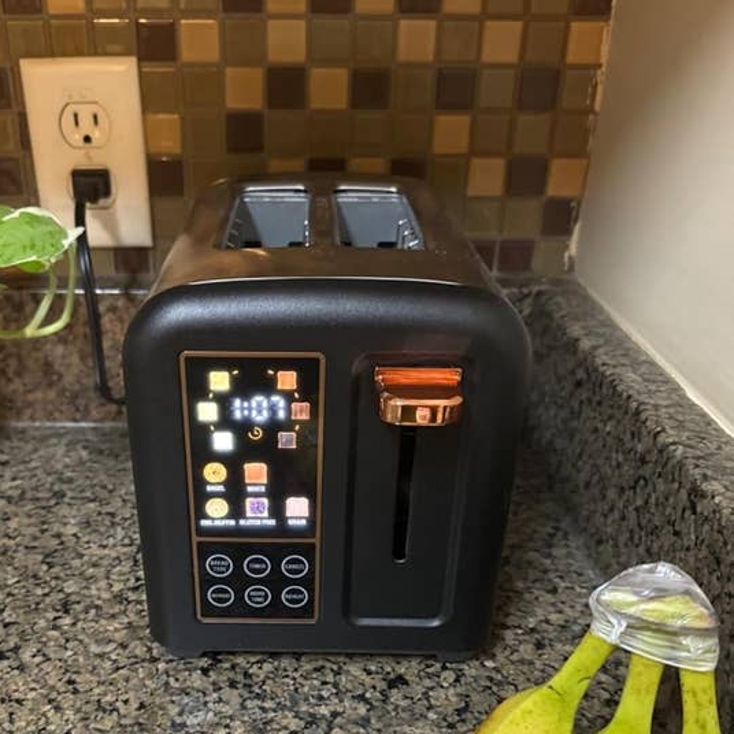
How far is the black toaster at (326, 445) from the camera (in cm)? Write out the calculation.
Opposite edges: (332, 177), (332, 655)
Actual size ≈ 26.8 cm
Apparent size = 655 - 177 = 478 px
Focal length ≈ 920 px
Depth = focal length · actual size / apparent size = 920 · 26.8 / 478 = 51.6 cm
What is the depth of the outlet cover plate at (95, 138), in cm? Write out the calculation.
Opposite edges: (77, 57), (96, 248)
Actual size ≈ 16.2 cm
Apparent size = √((96 - 77)² + (248 - 57)²) = 192 px
Depth = focal length · actual size / apparent size = 920 · 16.2 / 192 = 77.6 cm
